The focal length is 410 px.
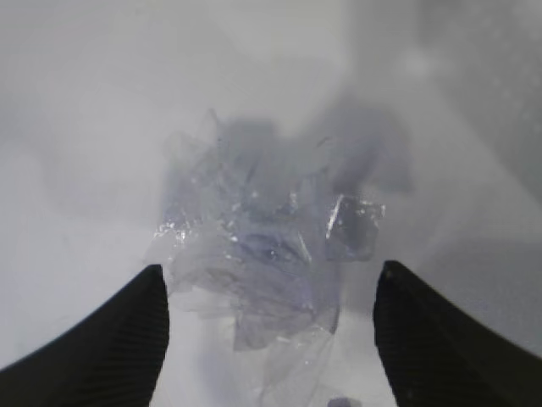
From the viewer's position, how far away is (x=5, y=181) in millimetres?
171

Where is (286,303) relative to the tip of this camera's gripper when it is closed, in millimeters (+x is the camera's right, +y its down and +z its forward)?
(6, 17, 28)

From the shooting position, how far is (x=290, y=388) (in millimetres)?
150

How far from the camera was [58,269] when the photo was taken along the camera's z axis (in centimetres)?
16.7

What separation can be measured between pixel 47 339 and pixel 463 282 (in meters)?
0.159

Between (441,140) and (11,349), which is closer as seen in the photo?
(441,140)

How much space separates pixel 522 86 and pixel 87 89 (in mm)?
155

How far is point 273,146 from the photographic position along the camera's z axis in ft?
0.491

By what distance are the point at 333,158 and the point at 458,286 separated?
5.9 centimetres

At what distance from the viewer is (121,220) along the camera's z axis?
0.161m

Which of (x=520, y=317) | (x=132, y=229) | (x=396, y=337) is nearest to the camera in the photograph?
(x=396, y=337)

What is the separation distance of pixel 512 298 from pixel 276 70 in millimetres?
110

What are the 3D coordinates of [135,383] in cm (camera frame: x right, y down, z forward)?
(-3.1, 4.5, 9.5)

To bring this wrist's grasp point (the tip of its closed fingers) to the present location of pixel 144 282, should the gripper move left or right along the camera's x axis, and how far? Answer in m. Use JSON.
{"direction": "left", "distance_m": 0.031}

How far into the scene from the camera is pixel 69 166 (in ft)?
0.542

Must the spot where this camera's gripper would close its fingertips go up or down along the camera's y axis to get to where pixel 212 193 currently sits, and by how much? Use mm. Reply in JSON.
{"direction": "up", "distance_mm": 23}

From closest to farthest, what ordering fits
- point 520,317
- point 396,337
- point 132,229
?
1. point 396,337
2. point 520,317
3. point 132,229

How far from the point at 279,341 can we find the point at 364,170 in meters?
0.068

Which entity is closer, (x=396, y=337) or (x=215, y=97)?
(x=396, y=337)

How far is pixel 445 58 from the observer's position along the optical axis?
0.138 metres

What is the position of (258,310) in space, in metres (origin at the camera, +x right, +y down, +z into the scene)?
(-0.005, 0.045, 0.152)

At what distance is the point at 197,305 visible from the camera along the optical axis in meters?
0.156

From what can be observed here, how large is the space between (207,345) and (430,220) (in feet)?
0.302

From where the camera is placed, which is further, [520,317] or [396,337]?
[520,317]

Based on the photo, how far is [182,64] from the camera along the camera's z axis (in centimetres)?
15.6

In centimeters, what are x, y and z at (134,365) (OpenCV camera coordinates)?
(-3.1, 4.0, 9.4)

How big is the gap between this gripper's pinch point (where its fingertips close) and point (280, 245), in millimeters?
29
